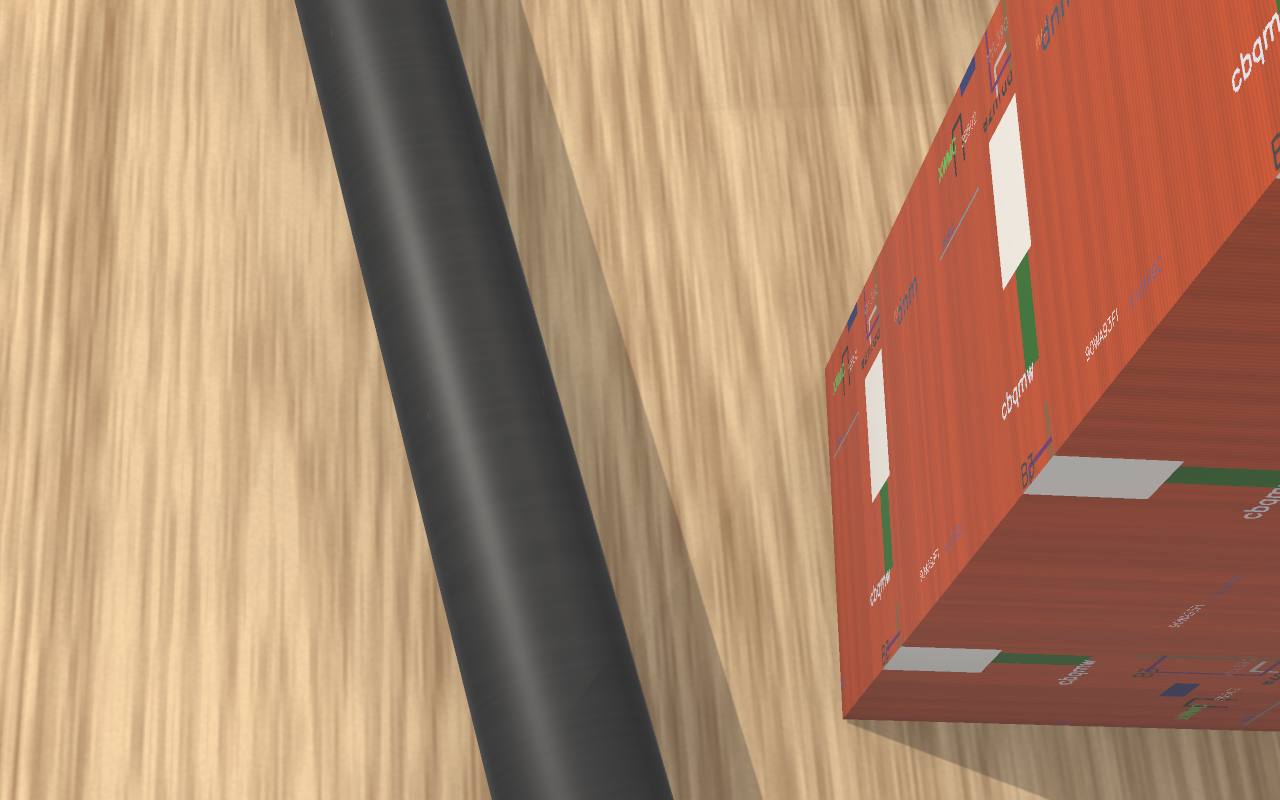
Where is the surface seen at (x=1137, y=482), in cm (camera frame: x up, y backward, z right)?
(-0.9, -20.4, 5.4)

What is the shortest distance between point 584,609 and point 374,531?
44mm

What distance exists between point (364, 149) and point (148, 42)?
0.184ft

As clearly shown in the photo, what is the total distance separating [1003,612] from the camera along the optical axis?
243 mm

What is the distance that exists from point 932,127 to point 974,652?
0.380ft

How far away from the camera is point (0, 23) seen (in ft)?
1.065

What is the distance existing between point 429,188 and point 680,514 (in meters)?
0.065

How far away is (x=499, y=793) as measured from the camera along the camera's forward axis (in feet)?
0.859

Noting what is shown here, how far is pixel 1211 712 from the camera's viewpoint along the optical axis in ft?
0.941

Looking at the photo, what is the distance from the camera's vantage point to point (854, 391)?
0.292 meters

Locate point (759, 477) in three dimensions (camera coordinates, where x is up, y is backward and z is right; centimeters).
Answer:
(-1.3, -30.6, 1.9)

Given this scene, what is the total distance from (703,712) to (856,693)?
2.4 centimetres

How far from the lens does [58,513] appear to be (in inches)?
11.38

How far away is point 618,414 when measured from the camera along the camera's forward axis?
30.7 centimetres

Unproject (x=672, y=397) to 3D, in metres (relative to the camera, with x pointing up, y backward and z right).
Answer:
(0.000, -0.310, 0.005)

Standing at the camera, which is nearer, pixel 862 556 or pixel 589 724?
pixel 589 724

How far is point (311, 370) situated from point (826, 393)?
3.31 inches

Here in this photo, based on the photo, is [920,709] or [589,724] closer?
[589,724]

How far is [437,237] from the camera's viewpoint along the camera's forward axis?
0.288m

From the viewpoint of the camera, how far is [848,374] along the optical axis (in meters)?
0.296
